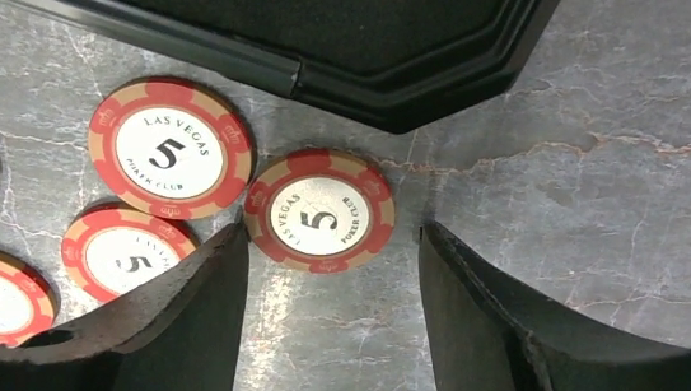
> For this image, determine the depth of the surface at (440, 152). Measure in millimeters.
Around 137 millimeters.
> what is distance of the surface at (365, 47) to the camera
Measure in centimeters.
Approximately 6.8 centimeters.
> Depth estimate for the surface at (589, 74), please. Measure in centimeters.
Estimated at 12.5 centimeters.
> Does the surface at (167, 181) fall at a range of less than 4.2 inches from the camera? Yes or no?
no
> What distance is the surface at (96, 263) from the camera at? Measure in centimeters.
Looks like 15.5 centimeters.
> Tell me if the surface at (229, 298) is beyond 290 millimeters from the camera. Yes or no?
no
